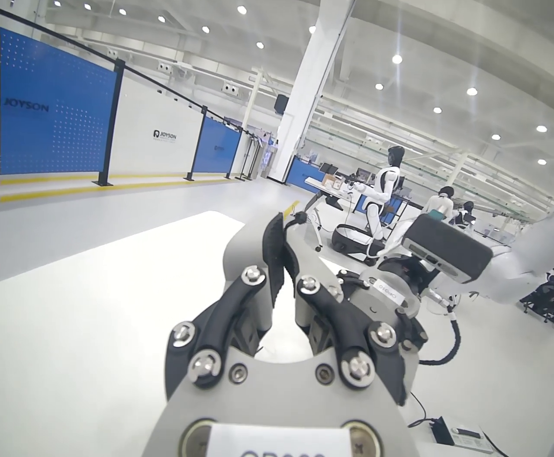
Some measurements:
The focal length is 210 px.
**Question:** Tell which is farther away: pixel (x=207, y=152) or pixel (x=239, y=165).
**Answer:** pixel (x=239, y=165)

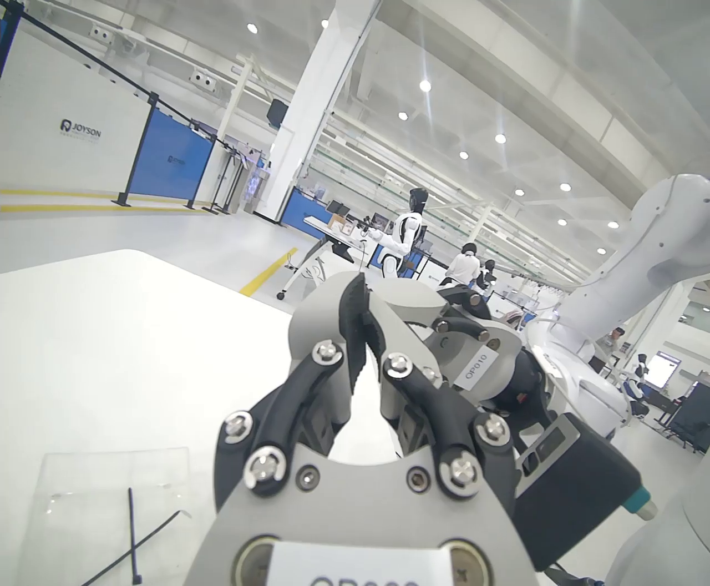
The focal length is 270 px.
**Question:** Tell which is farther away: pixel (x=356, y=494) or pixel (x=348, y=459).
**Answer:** pixel (x=348, y=459)

